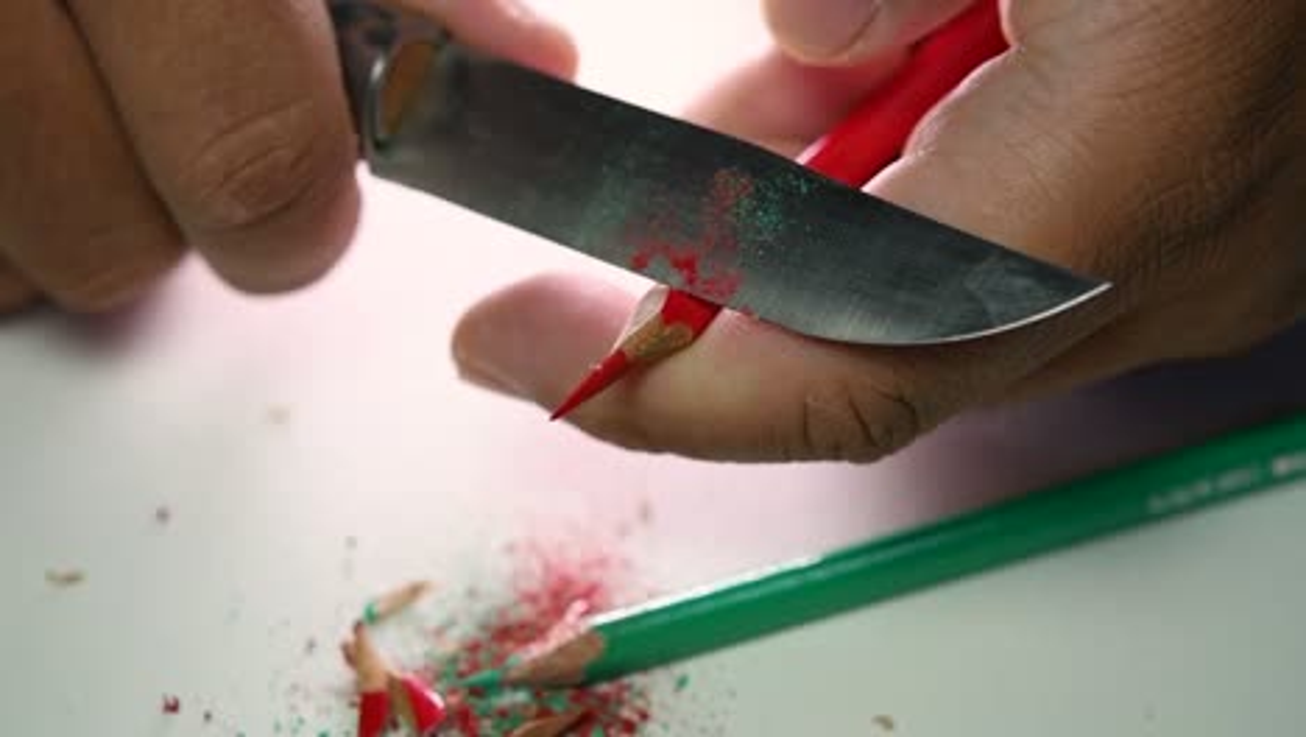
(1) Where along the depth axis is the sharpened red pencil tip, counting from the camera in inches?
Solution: 9.5
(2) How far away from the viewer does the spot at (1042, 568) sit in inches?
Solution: 11.1
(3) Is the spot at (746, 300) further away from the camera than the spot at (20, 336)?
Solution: No
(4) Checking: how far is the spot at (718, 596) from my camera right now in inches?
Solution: 10.8
